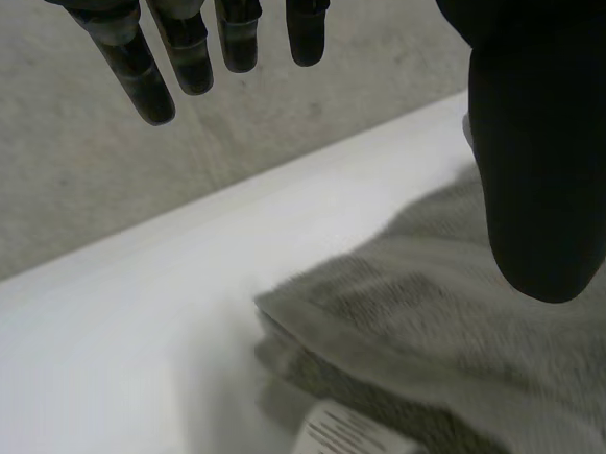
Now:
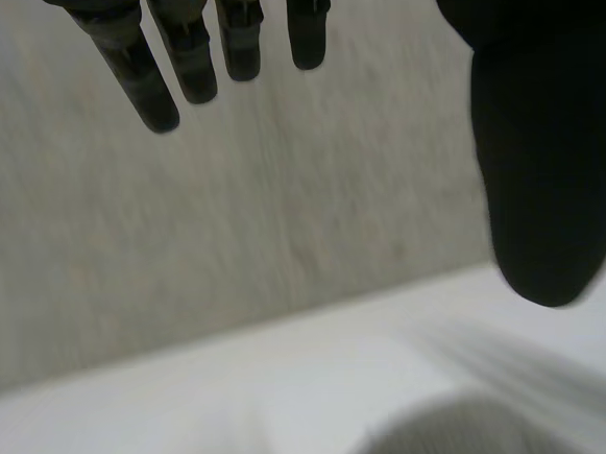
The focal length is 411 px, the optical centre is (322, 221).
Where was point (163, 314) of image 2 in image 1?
[75, 207]
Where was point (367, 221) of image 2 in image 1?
[278, 82]
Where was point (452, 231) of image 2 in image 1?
[368, 83]
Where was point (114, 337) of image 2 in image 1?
[26, 239]
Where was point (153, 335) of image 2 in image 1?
[71, 230]
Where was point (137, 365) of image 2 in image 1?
[59, 261]
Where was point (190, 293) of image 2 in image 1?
[100, 181]
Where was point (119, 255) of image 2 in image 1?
[4, 149]
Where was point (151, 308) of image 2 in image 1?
[60, 202]
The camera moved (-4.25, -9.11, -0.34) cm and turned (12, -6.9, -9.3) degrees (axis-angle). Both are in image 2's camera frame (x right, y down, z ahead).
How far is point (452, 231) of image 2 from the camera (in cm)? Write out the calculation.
Match in image 1: (368, 83)
Lens distortion: small
With the camera's turn undone = (368, 83) rotated by (-12, 6.9, 9.3) degrees = (430, 184)
Disparity in y = 184 - 231 = -47 px
Pixels from centre = 184 - 221 = -37 px
Depth = (focal length × move down - pixels from centre × move ahead) / disparity = (411 × (-9.11) - (-37) × (-0.34)) / (-47) = (-3744.21 - 12.58) / (-47) = -3756.79 / (-47) = 79.9 cm
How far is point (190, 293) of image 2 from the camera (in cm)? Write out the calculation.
Match in image 1: (100, 181)
Lens distortion: small
With the camera's turn undone = (100, 181) rotated by (-12, 6.9, 9.3) degrees = (163, 237)
Disparity in y = 237 - 293 = -56 px
Pixels from centre = 237 - 221 = 16 px
Depth = (focal length × move down - pixels from centre × move ahead) / disparity = (411 × (-9.11) - 16 × (-0.34)) / (-56) = (-3744.21 - (-5.44)) / (-56) = -3738.77 / (-56) = 66.8 cm
